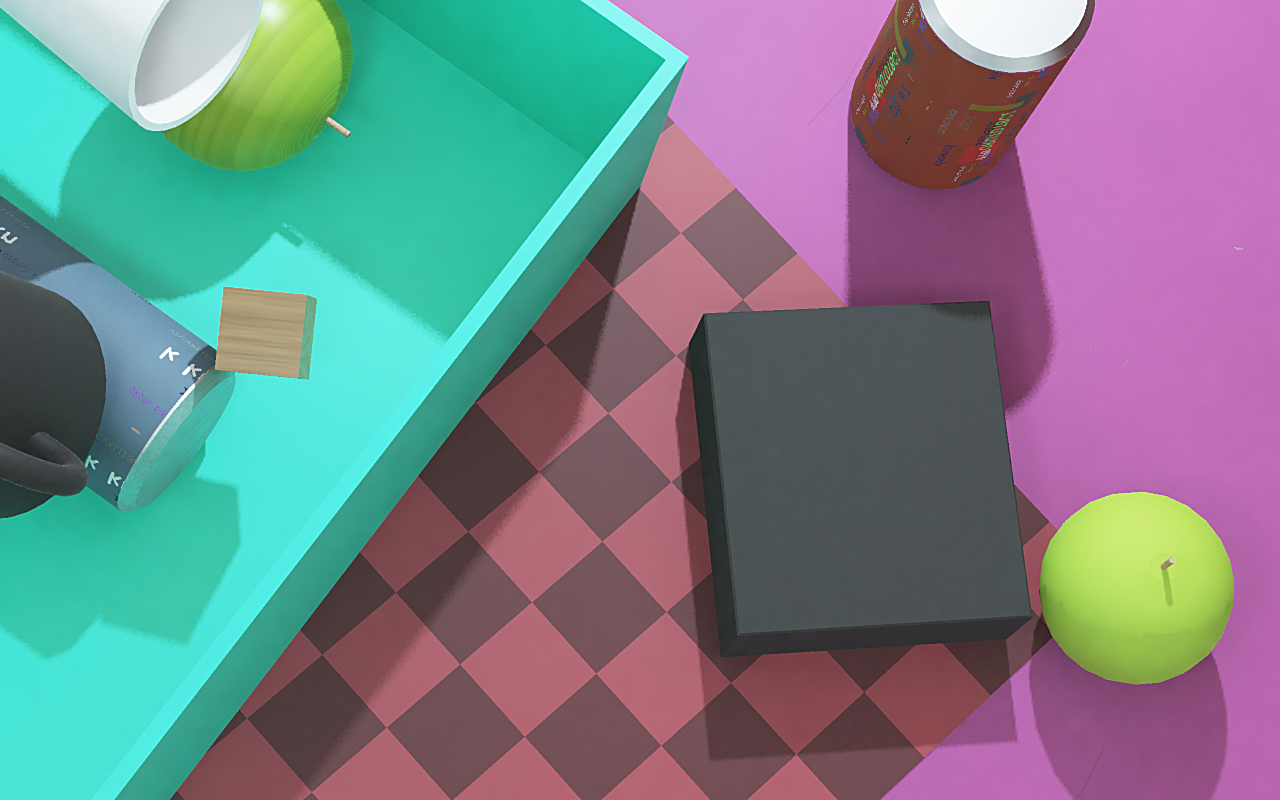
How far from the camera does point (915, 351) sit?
105.2cm

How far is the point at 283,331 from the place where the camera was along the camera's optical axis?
38.21 inches

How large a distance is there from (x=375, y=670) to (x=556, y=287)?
15.9cm

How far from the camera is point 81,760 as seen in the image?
1.000 m

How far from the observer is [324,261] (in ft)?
3.503

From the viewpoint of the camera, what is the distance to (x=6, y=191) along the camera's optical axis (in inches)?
41.68

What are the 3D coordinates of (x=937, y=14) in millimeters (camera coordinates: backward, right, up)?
(-1003, 106, 137)

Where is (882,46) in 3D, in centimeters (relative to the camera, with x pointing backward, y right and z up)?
(-106.1, 9.1, 13.3)

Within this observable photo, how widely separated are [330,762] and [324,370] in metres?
0.147

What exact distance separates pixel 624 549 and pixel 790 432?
0.253ft

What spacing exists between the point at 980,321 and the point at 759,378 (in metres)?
0.089

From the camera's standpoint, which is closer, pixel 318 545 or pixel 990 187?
pixel 318 545

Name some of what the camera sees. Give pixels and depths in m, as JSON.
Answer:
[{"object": "can", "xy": [959, 83], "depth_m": 1.020}, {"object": "box", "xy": [857, 478], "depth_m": 1.034}]

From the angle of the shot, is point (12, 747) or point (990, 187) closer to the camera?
point (12, 747)

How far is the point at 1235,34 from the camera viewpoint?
1155 mm

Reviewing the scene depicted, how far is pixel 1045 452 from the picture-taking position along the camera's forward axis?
108.9cm

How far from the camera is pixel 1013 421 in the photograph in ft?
3.579
